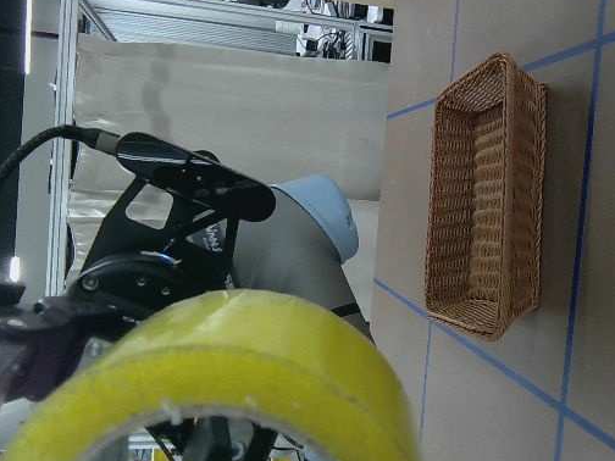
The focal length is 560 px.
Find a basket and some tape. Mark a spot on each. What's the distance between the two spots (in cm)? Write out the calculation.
Basket: at (483, 255), depth ≈ 81.5 cm
Tape: at (264, 357), depth ≈ 13.4 cm
Offset across the image ≈ 21.6 cm
Depth offset = 81.5 - 13.4 = 68.1 cm
Straight-line distance = √(offset across the image² + depth offset²) = √(21.6² + 68.1²) = 71.4 cm
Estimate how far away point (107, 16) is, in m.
2.014
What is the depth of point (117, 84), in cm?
181.4
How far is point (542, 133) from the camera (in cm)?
68.5
